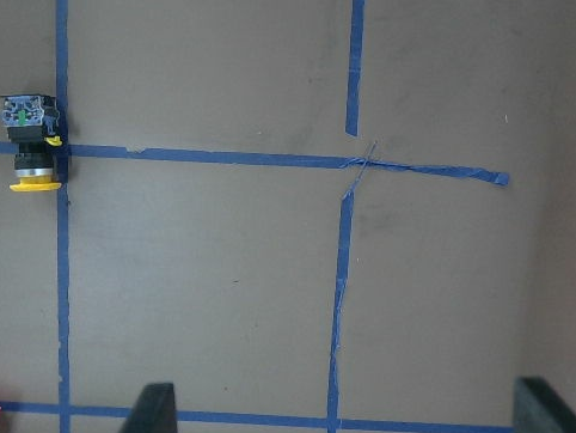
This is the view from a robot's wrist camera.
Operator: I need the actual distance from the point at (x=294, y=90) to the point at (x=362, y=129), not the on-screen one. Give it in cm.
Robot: 6.5 cm
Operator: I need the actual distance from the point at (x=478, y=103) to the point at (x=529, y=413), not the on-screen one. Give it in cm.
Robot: 35.8 cm
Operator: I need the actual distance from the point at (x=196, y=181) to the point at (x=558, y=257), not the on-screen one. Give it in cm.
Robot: 31.5 cm
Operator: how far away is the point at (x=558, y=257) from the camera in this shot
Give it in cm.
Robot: 47.2 cm
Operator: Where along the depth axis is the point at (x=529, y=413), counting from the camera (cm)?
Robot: 13.5 cm
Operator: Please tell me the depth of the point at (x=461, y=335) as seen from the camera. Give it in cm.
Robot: 48.7 cm
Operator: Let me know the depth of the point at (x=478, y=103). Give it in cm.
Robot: 45.0 cm
